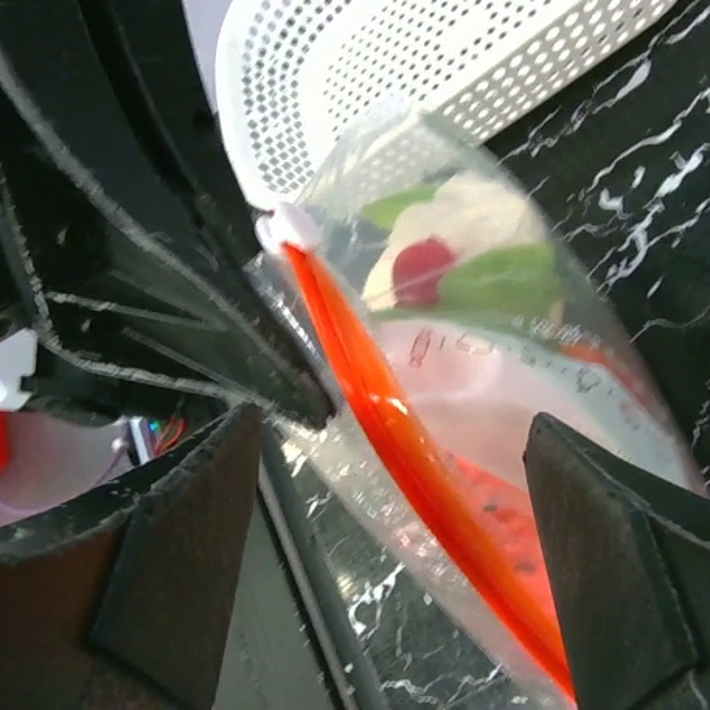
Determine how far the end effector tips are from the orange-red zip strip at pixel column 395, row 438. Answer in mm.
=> 6 millimetres
